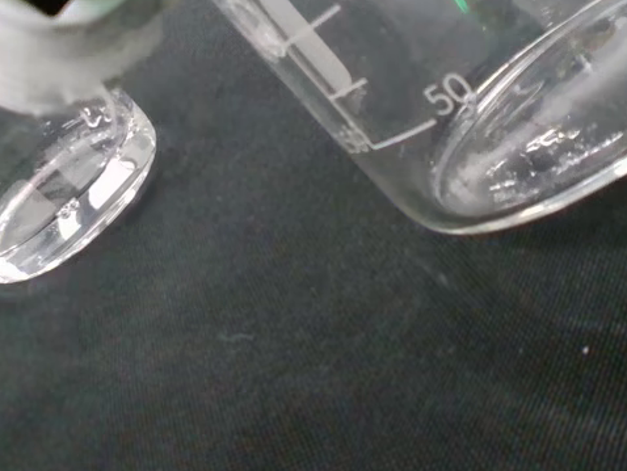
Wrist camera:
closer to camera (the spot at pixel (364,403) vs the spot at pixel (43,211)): The spot at pixel (364,403)
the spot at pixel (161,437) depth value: 13.8cm
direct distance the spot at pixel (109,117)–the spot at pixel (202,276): 6.9cm
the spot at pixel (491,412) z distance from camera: 10.4cm
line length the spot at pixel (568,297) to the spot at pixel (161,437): 7.2cm
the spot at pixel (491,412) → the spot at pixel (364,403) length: 2.1cm
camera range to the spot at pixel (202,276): 16.7cm
